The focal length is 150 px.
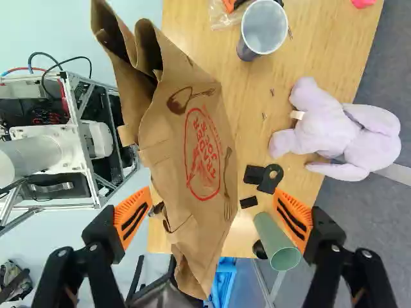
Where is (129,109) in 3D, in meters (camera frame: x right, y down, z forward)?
(-0.079, -0.048, 0.149)

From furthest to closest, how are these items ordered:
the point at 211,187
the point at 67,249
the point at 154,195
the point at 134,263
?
1. the point at 134,263
2. the point at 154,195
3. the point at 211,187
4. the point at 67,249

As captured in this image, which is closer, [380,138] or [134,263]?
[380,138]

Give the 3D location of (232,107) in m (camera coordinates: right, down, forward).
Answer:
(0.064, -0.153, 0.448)

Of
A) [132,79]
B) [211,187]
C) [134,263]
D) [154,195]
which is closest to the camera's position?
[132,79]

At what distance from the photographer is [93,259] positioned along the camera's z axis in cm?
9.8

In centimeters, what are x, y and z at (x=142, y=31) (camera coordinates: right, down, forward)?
(-5.1, -9.5, 11.2)

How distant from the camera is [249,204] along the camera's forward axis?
544 mm

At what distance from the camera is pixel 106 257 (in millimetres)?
99

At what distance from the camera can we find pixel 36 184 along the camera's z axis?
0.641m

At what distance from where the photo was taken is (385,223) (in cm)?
38.5

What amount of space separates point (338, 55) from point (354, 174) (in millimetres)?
346

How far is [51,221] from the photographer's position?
1.275 meters

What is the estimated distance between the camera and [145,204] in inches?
6.52

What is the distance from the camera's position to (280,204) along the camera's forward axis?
16.4 cm

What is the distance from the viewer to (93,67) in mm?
932

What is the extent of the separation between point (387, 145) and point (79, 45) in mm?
1440

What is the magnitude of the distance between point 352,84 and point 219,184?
524 mm

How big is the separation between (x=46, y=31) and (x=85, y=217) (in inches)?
51.95

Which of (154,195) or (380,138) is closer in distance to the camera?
(380,138)

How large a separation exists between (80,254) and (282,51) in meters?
0.560

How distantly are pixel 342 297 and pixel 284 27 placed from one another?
0.775 metres

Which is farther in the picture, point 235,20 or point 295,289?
point 295,289
